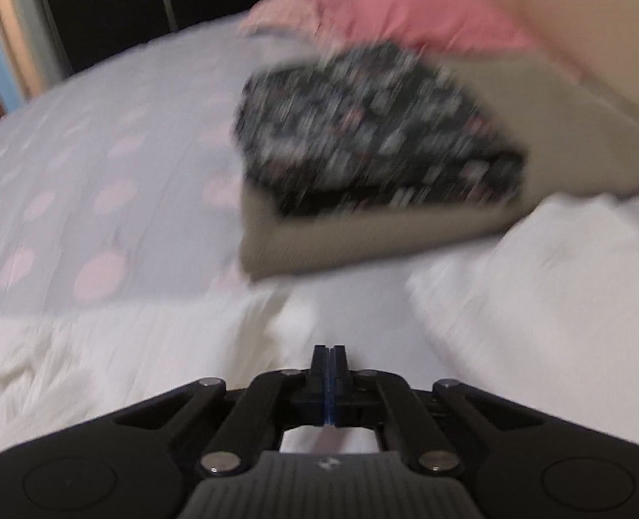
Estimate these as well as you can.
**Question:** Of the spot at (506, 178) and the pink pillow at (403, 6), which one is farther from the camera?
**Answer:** The pink pillow at (403, 6)

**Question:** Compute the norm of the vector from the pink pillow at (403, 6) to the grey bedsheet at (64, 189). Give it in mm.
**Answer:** 655 millimeters

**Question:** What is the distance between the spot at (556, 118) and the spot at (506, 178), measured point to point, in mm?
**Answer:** 149 millimeters

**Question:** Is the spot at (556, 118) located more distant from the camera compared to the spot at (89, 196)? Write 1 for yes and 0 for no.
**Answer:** 0

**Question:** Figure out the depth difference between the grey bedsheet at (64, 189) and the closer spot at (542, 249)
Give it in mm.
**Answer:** 228 millimeters

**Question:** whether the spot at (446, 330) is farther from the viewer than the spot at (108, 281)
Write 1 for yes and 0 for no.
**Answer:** 0

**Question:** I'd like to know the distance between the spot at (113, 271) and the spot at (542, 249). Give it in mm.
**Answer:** 413 millimeters

